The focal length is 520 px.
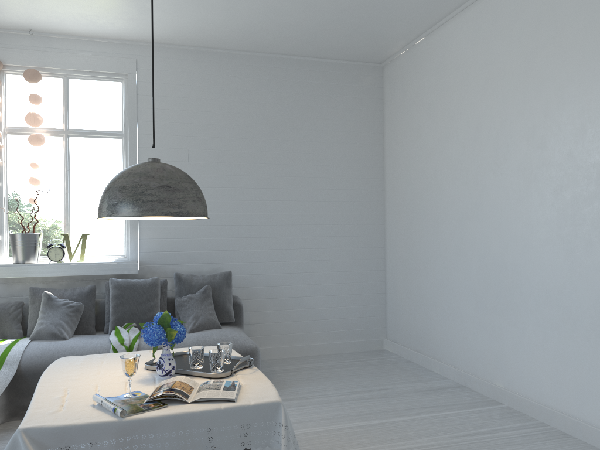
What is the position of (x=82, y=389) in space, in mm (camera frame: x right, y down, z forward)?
(-1118, 796, 2668)

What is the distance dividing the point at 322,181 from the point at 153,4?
2753mm

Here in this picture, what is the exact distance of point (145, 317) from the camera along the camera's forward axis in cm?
519

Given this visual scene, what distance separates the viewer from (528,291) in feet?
13.9

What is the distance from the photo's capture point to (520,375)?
4336mm

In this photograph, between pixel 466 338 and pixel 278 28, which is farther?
pixel 278 28

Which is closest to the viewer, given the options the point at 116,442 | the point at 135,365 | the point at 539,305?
the point at 116,442

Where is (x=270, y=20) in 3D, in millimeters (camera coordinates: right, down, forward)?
(-302, -2184, 5311)

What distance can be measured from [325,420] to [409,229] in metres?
2.70

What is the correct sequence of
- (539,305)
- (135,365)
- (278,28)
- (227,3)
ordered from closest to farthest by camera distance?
(135,365)
(539,305)
(227,3)
(278,28)

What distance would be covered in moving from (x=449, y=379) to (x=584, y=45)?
3.27 metres

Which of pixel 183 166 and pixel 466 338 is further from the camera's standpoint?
pixel 183 166

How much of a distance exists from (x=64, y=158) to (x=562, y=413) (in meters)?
5.35

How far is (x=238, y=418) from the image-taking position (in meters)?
2.34

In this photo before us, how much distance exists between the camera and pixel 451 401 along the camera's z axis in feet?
15.1

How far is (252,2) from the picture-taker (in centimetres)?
489

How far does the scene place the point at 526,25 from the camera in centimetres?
422

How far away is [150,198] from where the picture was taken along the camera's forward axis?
2.59 metres

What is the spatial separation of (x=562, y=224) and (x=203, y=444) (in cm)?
304

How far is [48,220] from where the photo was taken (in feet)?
18.5

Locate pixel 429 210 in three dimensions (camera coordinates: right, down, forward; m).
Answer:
(1.42, -0.27, 5.67)

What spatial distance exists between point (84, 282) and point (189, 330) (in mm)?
1471

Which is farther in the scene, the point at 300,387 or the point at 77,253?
the point at 77,253
